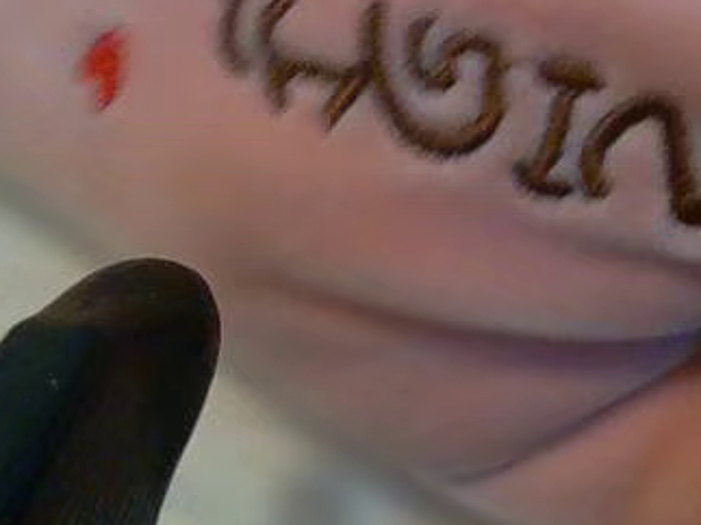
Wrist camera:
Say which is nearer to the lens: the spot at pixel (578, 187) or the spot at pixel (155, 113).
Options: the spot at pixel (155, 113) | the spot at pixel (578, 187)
the spot at pixel (578, 187)
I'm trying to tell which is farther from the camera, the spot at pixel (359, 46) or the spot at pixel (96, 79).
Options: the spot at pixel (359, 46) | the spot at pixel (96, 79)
the spot at pixel (96, 79)
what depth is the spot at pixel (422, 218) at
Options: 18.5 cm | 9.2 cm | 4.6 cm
9.2 cm
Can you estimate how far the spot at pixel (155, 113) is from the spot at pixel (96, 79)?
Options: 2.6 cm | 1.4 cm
1.4 cm
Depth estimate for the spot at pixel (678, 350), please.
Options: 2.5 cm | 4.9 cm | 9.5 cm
9.5 cm
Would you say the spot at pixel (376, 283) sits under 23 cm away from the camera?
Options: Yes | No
Yes
